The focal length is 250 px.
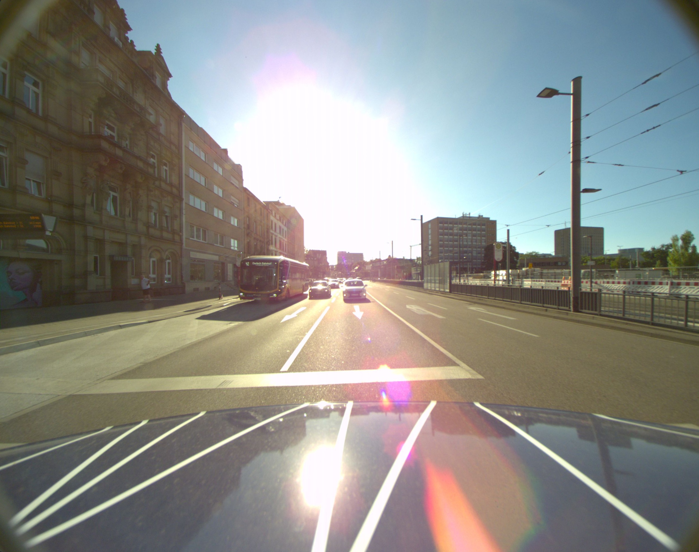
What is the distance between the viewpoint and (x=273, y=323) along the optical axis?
32.1 feet

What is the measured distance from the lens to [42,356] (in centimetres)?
553

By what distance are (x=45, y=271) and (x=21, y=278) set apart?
36.6 inches

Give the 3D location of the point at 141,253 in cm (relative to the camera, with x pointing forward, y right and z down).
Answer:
(1820, -1551, -185)

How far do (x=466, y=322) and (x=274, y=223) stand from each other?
4901 cm

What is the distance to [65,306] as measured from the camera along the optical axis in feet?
44.4

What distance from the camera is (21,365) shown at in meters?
4.93

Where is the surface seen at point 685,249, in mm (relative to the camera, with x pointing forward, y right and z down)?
(34901, 47559, -4133)

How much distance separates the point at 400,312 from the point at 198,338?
8.74 metres

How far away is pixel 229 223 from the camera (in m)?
32.6

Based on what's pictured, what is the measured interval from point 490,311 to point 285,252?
54.5 m

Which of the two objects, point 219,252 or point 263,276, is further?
point 219,252

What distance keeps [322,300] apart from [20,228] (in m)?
14.1

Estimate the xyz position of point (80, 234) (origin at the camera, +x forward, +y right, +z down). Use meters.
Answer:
(14.18, -15.64, -2.53)

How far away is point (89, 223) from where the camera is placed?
48.1 feet

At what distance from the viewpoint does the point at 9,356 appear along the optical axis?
5189 millimetres

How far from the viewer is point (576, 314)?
9.14 meters

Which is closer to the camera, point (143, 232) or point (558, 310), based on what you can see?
point (558, 310)

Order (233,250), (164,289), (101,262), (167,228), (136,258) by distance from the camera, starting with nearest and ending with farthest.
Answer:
(101,262), (136,258), (164,289), (167,228), (233,250)

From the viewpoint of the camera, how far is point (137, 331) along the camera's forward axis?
8.04m

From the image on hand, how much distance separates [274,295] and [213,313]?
13.2ft

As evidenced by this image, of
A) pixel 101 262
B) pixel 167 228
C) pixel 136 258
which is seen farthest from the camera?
pixel 167 228

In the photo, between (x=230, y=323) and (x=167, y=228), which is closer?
(x=230, y=323)
